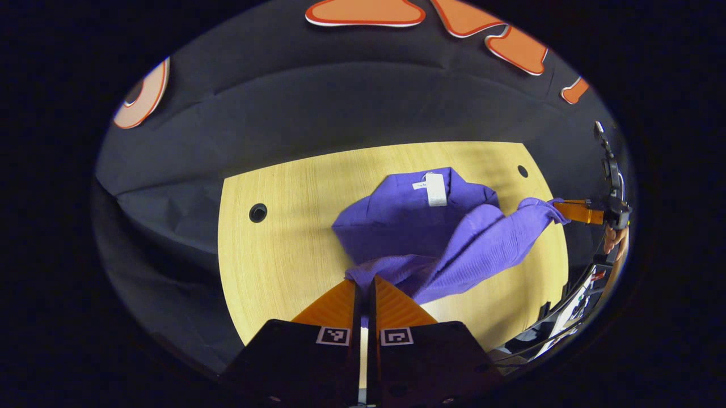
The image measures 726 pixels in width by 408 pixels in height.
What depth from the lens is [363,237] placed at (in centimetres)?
41.6

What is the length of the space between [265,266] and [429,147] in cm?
60.1

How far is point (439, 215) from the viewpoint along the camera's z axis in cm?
42.4

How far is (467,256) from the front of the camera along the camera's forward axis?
0.164 m

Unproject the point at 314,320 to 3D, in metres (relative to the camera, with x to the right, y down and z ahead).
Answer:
(-0.026, 0.070, 0.080)

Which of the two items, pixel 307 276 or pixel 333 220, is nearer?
pixel 307 276

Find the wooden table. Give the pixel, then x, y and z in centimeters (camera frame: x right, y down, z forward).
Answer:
(272, 249), at (-23.0, 11.9, 41.3)

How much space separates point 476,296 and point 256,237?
0.604 meters

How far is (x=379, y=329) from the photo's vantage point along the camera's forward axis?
7.3 centimetres

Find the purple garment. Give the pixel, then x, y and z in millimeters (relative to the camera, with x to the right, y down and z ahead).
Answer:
[414,224], at (125, 42, 422)

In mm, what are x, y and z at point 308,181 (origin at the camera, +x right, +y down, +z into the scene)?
(-148, -87, 481)

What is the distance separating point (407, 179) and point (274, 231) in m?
0.382

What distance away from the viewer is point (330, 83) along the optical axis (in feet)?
0.664

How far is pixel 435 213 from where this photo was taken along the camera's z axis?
42.7cm

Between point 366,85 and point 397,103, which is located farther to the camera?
point 397,103

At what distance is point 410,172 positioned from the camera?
0.479 metres

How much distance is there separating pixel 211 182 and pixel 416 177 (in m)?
0.657

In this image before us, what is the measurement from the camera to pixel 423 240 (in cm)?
40.3

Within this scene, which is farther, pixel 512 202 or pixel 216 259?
pixel 216 259
